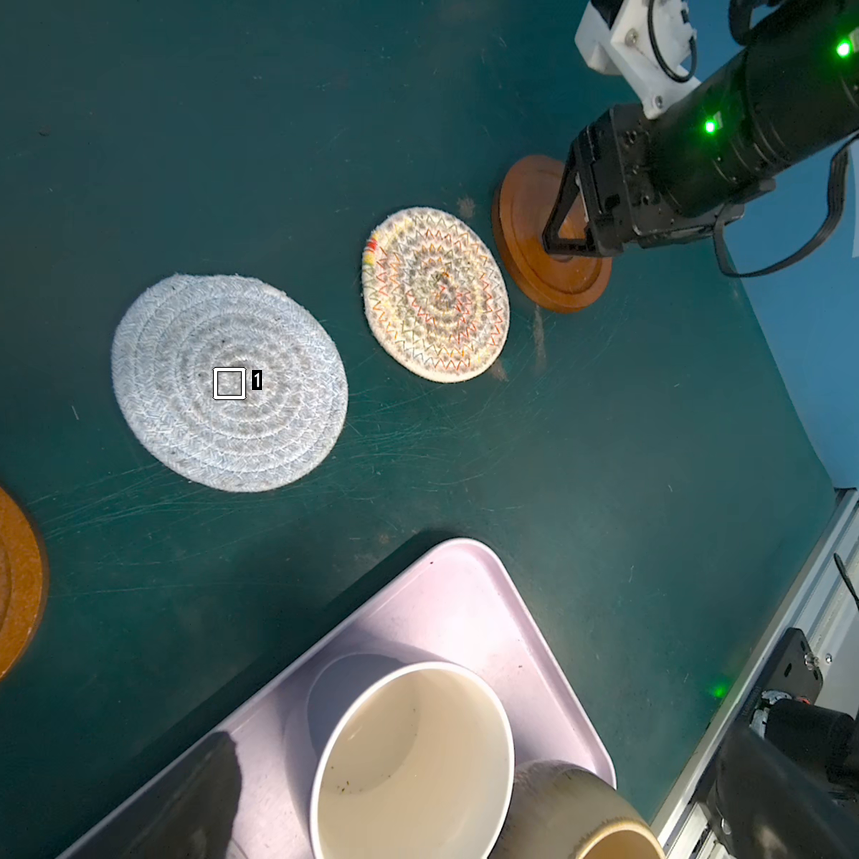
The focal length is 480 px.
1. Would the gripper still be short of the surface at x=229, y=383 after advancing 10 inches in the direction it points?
No.
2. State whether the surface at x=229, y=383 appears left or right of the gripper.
Should be left.
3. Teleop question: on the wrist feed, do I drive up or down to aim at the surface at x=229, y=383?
Up, in its own frame.
